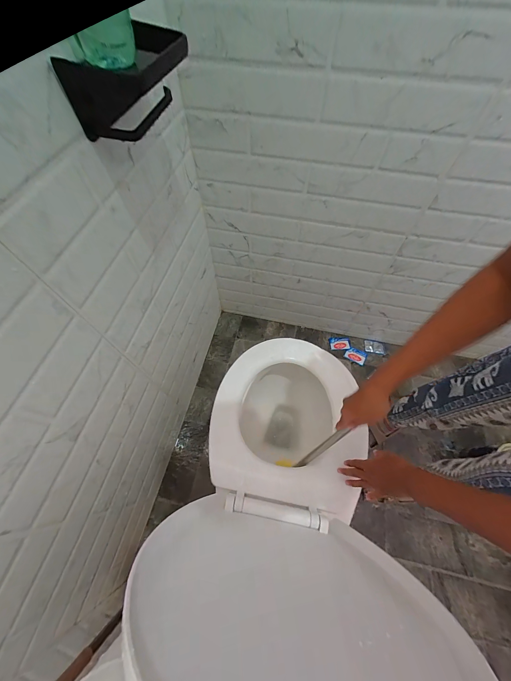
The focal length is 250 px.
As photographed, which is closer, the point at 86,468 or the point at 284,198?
the point at 86,468

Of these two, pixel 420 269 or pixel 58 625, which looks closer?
pixel 58 625

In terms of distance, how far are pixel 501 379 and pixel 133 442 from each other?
0.80 m

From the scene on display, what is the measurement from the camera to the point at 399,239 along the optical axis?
0.69 m

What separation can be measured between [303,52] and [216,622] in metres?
0.83

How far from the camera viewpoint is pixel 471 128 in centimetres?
46.9

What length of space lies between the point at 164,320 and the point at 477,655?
0.69m

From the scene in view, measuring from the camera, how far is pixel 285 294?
1.00 meters

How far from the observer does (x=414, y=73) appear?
0.43 metres

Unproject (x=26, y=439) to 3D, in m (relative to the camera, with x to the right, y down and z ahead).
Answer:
(-0.308, 0.133, 0.333)

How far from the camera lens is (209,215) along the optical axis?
2.464ft

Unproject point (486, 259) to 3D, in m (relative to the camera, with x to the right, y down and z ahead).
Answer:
(0.638, -0.224, 0.684)

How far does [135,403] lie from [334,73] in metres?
0.78

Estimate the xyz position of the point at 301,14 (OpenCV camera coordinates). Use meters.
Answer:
(0.077, -0.542, 0.412)

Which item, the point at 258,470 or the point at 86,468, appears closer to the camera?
the point at 86,468

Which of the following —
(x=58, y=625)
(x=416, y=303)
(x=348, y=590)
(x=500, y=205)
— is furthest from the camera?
(x=416, y=303)

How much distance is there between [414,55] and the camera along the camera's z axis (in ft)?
1.36

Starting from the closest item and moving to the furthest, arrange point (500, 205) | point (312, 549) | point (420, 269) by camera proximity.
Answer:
point (312, 549), point (500, 205), point (420, 269)

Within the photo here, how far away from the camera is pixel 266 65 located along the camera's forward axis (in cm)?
45.7

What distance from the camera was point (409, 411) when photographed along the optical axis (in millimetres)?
751

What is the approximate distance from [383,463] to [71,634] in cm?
71.9

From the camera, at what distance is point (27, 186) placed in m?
0.27

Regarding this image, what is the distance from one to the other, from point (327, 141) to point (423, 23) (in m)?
0.20
